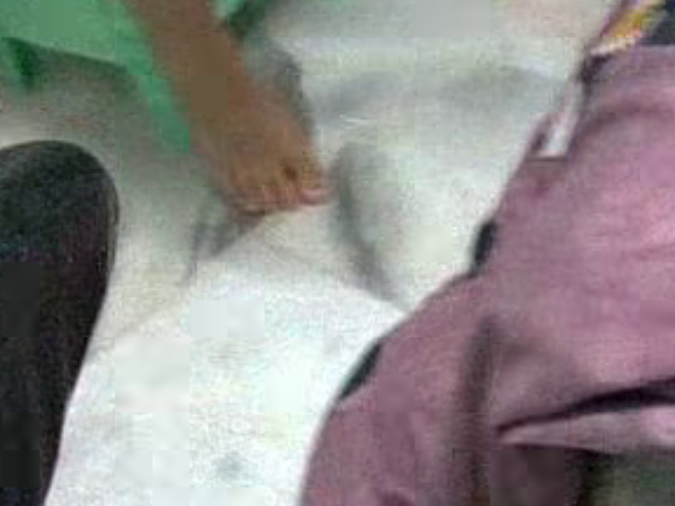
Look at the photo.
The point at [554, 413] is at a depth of 0.271 meters.
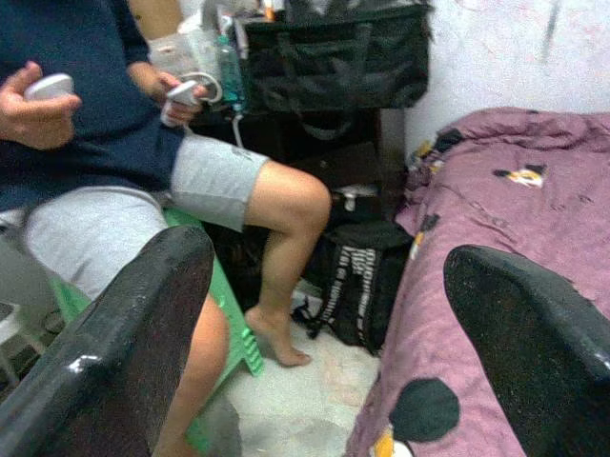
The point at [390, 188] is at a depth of 1.108 meters.
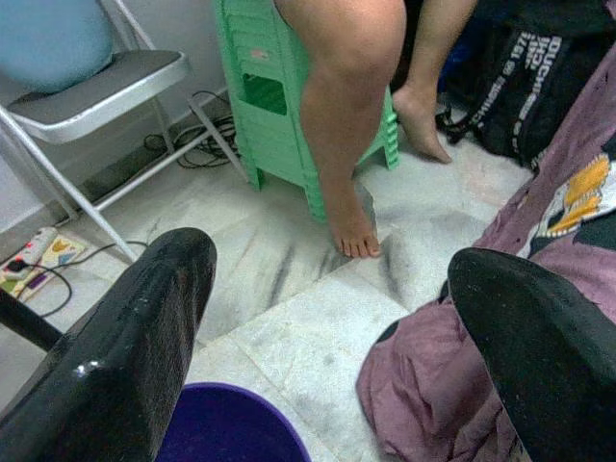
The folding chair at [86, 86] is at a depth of 0.873 meters.
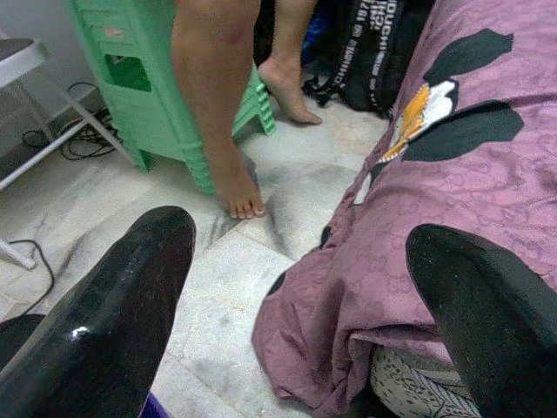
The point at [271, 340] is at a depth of 0.579 meters.
